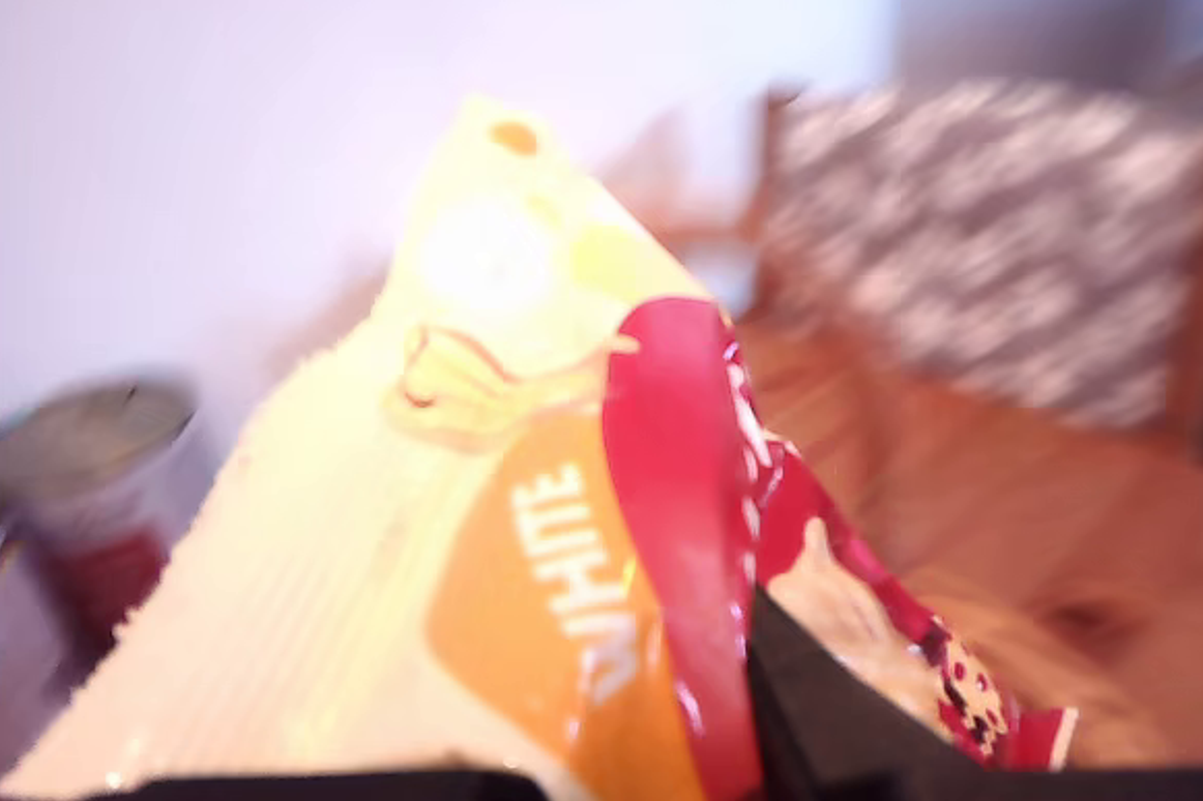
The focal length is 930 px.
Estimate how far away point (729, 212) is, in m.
0.767
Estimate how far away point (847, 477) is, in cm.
53.8
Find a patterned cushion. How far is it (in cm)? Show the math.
Pixel: (1009, 228)
Opposite edges: (779, 182), (1187, 281)
Apparent size = √((1187 − 779)² + (281 − 182)²) = 420 px
Actual size ≈ 26.8 cm
Depth = focal length × actual size ÷ apparent size = 930 × 26.8 ÷ 420 = 59.3 cm
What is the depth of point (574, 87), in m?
0.633
